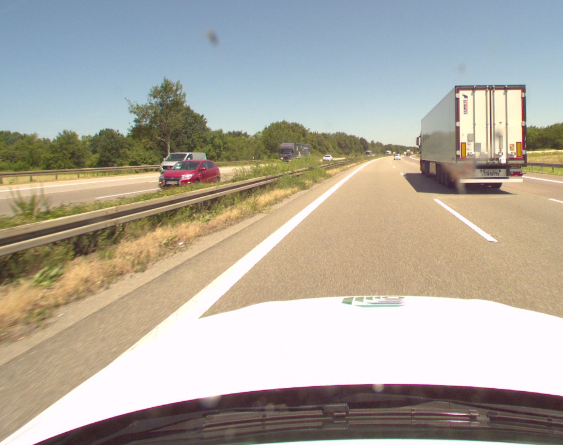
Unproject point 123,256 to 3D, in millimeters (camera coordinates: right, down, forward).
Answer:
(-2131, 416, 6292)

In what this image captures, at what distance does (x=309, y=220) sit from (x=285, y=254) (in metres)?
3.06

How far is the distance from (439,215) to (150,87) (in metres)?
46.4

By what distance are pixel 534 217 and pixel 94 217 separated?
867cm

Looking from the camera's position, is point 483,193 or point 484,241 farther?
point 483,193

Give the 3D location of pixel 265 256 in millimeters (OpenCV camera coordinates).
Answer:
(-177, 477, 6124)

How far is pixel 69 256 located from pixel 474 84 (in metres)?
11.8

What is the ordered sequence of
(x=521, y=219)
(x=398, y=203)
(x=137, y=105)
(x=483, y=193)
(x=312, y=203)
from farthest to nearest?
(x=137, y=105)
(x=483, y=193)
(x=312, y=203)
(x=398, y=203)
(x=521, y=219)

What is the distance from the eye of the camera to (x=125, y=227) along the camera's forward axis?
24.8 ft

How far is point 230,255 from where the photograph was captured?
631 cm

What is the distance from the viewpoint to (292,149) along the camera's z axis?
73662 mm

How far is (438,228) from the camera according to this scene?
7.34 m

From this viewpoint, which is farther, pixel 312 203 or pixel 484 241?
pixel 312 203

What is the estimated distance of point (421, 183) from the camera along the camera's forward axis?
728 inches

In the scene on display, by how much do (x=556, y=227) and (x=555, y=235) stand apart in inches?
30.7

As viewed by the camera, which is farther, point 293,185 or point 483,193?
point 293,185

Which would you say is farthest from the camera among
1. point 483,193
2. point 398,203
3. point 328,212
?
point 483,193

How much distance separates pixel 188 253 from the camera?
6747 mm

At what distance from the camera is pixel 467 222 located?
309 inches

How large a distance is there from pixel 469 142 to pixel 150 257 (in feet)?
33.6

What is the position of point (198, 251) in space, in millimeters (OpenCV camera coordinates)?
(-1249, 407, 6893)

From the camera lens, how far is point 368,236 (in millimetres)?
7180

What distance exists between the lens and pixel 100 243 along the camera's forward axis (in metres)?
6.96
